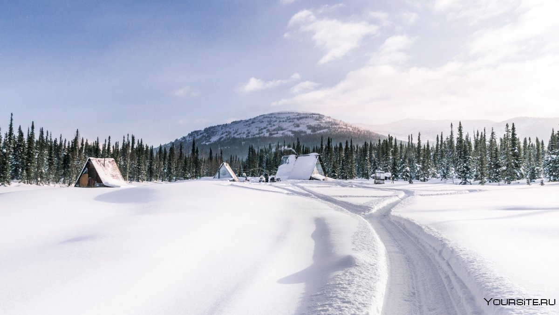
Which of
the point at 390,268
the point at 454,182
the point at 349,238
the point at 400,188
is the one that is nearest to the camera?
the point at 390,268

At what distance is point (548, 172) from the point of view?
57594mm

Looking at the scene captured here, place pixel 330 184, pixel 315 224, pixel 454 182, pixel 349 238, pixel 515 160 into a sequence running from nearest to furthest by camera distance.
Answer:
pixel 349 238 < pixel 315 224 < pixel 330 184 < pixel 515 160 < pixel 454 182

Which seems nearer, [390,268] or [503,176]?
[390,268]

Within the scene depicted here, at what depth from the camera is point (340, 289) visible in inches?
217

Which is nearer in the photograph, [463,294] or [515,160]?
[463,294]

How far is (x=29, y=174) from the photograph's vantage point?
2697 inches

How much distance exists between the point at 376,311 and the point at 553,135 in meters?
97.7

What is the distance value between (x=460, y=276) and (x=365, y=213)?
35.5ft

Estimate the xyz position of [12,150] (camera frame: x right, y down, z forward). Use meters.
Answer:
(-66.68, -1.74, 69.44)

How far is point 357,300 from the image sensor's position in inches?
197

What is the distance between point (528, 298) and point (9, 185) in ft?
270

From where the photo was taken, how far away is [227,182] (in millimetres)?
40031

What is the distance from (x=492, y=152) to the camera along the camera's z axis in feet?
219

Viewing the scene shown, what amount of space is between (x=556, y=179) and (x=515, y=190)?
35749 millimetres

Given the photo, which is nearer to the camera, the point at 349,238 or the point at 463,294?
the point at 463,294

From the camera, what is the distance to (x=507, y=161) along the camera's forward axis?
183 ft

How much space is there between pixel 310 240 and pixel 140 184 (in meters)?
56.1

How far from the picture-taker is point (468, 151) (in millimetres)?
60719

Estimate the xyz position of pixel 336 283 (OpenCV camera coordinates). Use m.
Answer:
(1.18, 2.63, 5.80)

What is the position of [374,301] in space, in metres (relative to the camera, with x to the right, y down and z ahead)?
(1.72, 2.60, 5.05)

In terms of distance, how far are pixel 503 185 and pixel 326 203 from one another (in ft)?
131

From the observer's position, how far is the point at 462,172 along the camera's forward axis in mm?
58438
